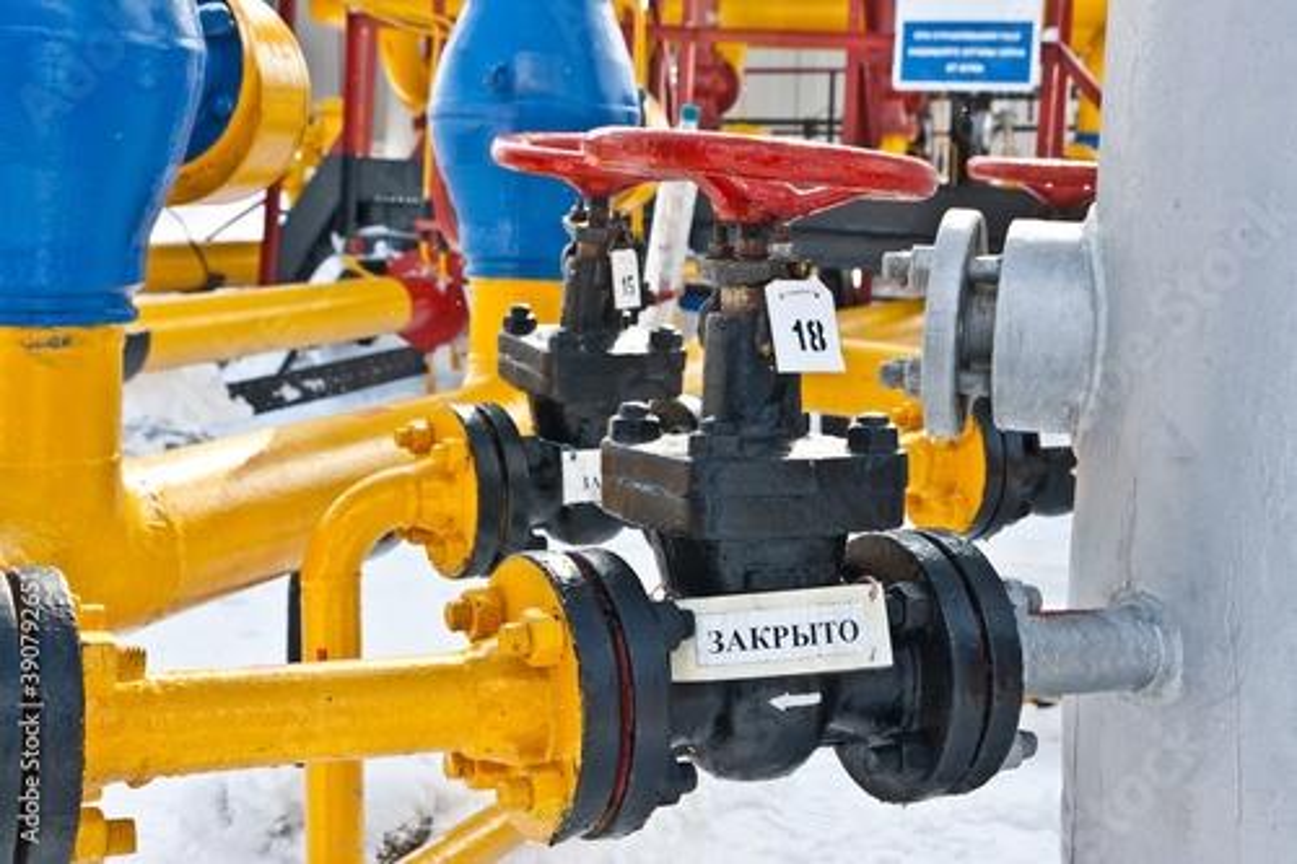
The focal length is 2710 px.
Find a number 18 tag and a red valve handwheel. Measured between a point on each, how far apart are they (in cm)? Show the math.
Number 18 tag: at (802, 325), depth ≈ 158.1 cm
Red valve handwheel: at (763, 169), depth ≈ 153.2 cm
Gap across the image ≈ 9.0 cm
Depth gap = 158.1 - 153.2 = 4.9 cm
Distance = √(gap across the image² + depth gap²) = √(9.0² + 4.9²) = 10.2 cm
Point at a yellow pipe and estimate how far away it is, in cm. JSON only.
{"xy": [312, 712], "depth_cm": 141.6}
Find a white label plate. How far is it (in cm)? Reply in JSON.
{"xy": [784, 634], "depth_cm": 153.4}
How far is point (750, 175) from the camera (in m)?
1.544
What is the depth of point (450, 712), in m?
1.444
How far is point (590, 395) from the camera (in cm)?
217.9
